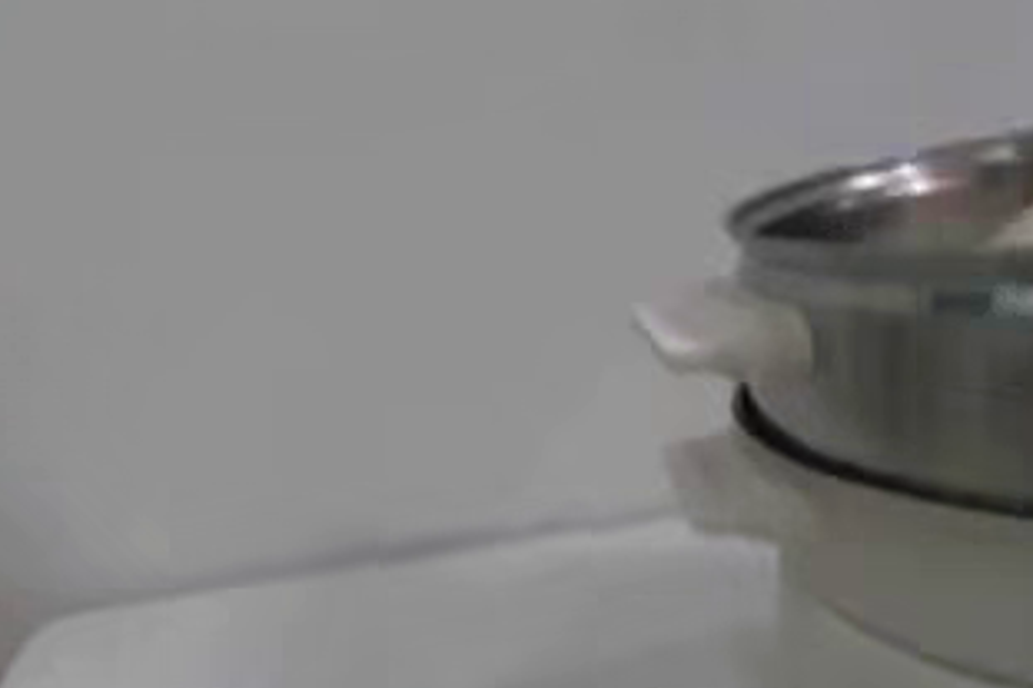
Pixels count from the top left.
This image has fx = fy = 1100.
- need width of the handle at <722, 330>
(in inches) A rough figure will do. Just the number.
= 2
